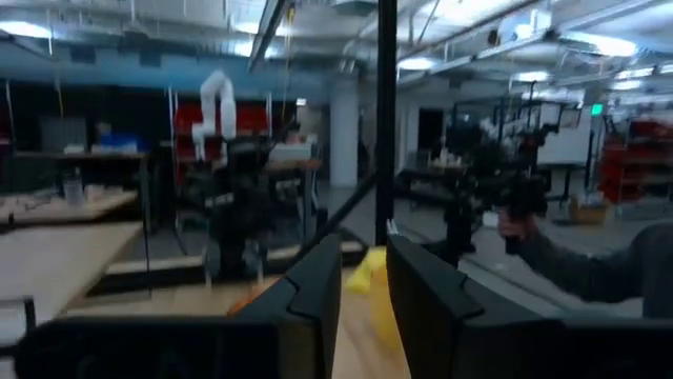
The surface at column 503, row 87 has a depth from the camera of 4.65 metres.
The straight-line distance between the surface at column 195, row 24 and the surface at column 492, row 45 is 3.76 metres.
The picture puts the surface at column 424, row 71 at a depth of 4.70 metres.
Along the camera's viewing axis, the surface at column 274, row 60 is 4.76 metres out.
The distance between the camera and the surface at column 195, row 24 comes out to 4.19 metres.
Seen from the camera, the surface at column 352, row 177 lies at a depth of 5.25 metres.
